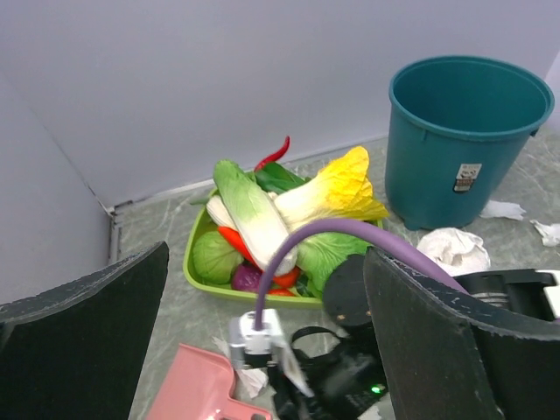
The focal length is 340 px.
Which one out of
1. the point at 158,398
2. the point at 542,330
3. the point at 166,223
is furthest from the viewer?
the point at 166,223

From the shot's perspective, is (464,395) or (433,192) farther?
(433,192)

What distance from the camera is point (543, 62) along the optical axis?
0.868m

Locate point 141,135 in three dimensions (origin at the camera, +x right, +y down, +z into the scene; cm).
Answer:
(-30.1, -16.9, 74.7)

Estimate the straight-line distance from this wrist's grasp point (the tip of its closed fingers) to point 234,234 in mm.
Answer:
471

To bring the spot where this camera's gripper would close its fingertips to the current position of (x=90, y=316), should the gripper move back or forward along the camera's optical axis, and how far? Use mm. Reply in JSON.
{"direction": "back", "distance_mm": 61}

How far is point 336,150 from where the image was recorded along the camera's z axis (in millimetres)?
912

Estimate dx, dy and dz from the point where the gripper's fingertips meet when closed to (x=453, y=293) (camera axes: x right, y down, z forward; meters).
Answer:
(0.053, 0.004, -0.057)

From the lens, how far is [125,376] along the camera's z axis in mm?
109

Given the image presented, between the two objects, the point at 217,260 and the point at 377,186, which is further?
the point at 377,186

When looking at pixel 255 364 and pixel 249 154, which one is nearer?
pixel 255 364

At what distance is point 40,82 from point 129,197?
0.322 meters

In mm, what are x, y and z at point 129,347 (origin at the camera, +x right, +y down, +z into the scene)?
(-49, 44, 111)

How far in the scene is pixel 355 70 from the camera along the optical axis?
0.770 meters

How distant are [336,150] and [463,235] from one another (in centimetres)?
44.3

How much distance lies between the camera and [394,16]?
699mm

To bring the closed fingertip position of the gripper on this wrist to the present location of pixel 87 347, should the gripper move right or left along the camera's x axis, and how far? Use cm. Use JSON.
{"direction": "left", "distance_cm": 4.4}

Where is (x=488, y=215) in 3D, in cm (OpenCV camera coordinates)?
(44.1, 0.7, 71.3)

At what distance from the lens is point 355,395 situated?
279mm

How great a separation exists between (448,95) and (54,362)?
75.2cm

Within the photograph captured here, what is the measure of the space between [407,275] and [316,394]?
0.218 m

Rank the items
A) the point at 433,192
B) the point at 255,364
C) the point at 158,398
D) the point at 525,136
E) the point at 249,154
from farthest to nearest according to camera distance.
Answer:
the point at 249,154 > the point at 433,192 > the point at 158,398 > the point at 525,136 > the point at 255,364

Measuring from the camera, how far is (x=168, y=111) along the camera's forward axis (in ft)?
2.382

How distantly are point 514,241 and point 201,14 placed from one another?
2.419 feet

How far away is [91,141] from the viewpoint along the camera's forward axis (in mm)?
722

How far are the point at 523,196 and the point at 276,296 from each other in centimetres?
59.7

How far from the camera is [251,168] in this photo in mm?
899
